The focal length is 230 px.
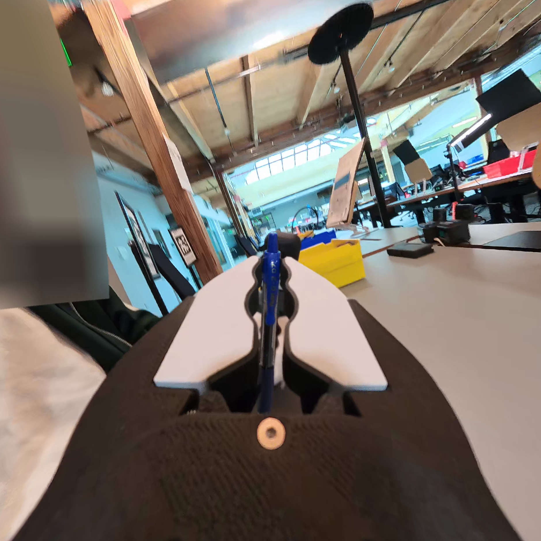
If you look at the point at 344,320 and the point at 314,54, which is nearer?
the point at 344,320

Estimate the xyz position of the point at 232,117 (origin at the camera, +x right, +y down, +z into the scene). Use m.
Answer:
(-0.767, -3.090, 4.776)

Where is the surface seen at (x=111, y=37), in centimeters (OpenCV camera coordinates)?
(-114.1, -166.6, 169.8)

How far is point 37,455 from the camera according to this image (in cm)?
21.8

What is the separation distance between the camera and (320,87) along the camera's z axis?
4792 mm

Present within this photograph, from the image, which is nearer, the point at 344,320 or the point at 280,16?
the point at 344,320

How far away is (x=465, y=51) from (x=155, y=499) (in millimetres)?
7907

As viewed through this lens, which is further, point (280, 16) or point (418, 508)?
point (280, 16)

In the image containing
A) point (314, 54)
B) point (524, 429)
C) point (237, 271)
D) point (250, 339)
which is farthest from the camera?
point (314, 54)

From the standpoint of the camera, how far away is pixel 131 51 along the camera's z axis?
1789 mm

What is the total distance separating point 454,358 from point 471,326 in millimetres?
70

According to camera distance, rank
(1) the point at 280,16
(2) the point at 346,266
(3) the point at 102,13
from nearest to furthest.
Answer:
(2) the point at 346,266
(3) the point at 102,13
(1) the point at 280,16

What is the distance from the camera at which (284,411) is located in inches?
10.40

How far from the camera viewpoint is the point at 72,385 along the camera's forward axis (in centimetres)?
27.5

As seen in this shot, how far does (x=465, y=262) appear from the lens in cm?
47.8

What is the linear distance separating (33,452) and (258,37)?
2727 mm

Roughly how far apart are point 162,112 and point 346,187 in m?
3.90

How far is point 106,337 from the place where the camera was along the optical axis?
337mm

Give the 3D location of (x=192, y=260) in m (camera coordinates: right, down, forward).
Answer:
(-0.615, -0.074, 1.839)

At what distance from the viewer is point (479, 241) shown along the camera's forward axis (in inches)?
22.43

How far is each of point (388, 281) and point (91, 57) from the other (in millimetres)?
3839

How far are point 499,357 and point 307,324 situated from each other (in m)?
0.27

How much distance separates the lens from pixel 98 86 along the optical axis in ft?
9.79
